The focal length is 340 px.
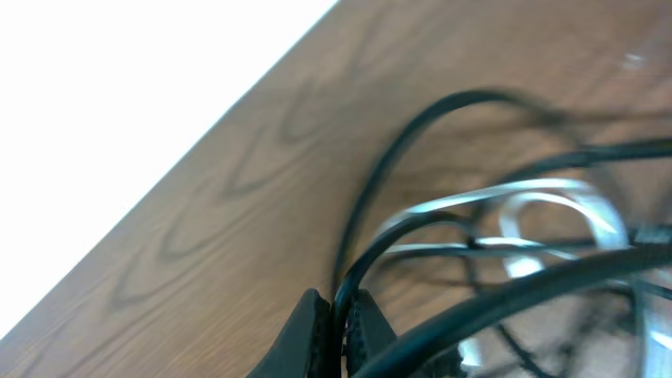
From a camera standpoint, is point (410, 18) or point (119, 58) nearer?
point (119, 58)

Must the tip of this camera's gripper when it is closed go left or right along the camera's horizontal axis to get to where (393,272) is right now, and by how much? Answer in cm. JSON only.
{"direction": "right", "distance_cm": 4.8}

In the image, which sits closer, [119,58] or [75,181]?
[119,58]

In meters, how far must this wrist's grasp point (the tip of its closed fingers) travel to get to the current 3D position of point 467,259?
0.214

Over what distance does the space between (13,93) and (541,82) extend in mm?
470

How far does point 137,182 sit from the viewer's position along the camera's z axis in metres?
0.435

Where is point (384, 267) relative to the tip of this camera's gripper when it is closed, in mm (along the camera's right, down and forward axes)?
(41, 35, 208)

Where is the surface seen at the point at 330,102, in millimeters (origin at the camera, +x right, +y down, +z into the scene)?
(-10, -98, 383)

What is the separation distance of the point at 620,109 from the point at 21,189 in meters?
0.572

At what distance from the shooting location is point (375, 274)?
30.5 centimetres

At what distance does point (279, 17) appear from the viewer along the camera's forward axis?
0.401 meters

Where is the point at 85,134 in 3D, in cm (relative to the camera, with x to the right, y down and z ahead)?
(-27.0, -5.8, 35.9)

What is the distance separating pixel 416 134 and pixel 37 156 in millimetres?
385

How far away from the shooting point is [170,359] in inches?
14.06

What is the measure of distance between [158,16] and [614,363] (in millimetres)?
469

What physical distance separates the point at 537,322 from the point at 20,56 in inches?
18.41

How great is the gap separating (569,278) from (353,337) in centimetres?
4.5

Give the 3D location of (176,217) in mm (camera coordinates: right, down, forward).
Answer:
(-199, 35, 417)

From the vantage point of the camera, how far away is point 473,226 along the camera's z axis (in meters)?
0.286

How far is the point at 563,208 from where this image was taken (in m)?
0.265

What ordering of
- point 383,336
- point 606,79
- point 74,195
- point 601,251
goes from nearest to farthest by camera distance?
point 383,336 → point 601,251 → point 606,79 → point 74,195

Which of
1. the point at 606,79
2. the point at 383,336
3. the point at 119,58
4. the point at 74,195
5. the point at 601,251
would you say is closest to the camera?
the point at 383,336

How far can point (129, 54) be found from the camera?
333mm

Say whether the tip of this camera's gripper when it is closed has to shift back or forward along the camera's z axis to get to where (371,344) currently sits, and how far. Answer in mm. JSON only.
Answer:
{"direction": "back", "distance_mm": 31}

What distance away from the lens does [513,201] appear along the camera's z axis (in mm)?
280

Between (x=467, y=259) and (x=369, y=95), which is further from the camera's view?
(x=369, y=95)

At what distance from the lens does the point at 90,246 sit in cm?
45.7
